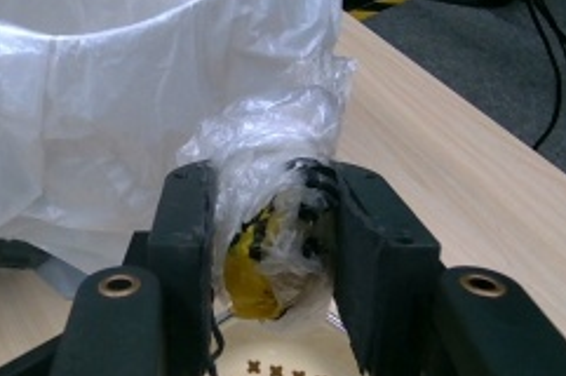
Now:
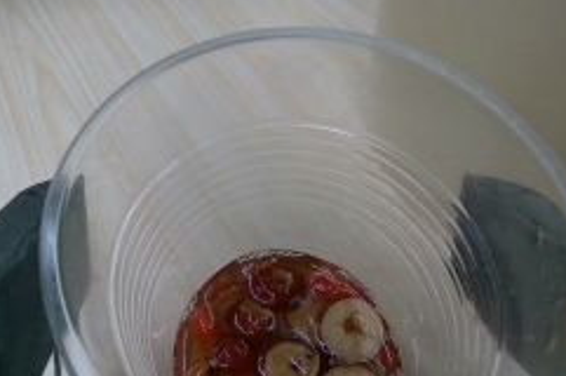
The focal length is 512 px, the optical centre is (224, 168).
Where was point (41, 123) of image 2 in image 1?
out of view
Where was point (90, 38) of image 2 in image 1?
out of view
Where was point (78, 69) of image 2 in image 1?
out of view
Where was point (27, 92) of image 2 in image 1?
out of view
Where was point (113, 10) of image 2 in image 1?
out of view
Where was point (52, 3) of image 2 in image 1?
out of view
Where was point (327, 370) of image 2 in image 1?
out of view
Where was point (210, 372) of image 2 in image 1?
out of view
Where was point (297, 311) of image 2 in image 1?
out of view
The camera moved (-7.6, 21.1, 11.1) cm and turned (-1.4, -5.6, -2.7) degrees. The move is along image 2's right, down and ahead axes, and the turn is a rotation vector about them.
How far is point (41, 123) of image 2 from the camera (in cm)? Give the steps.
Same point in image 1: out of view, so can't triangulate
Estimated depth: about 20.4 cm
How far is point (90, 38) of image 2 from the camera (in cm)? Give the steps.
Same point in image 1: out of view, so can't triangulate
Estimated depth: about 23.3 cm
